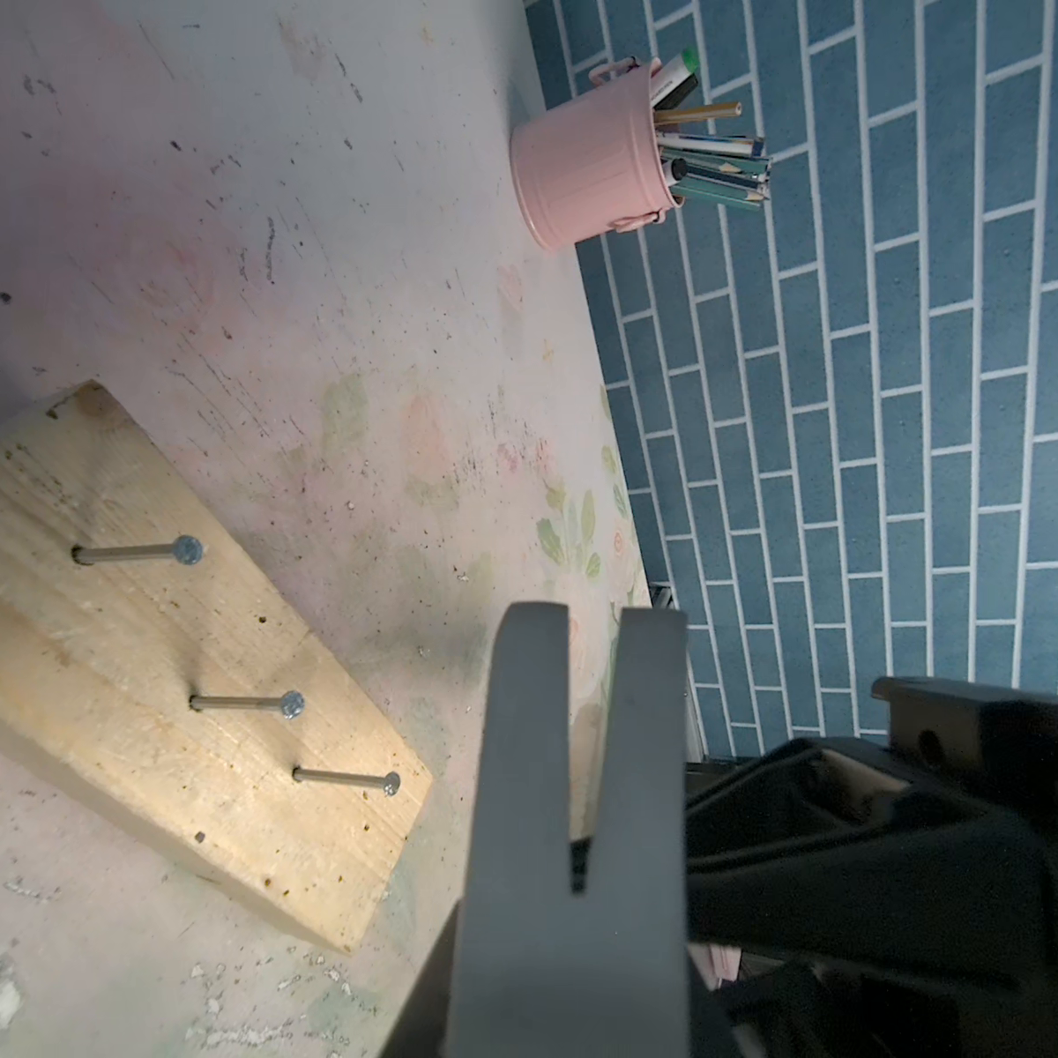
Let's figure out how wide the pink cup is.
Approximately 11 cm.
Estimate how far from the lens the wooden block is.
Approximately 16 cm.
For this image, determine the depth of the pink cup.
Approximately 44 cm.
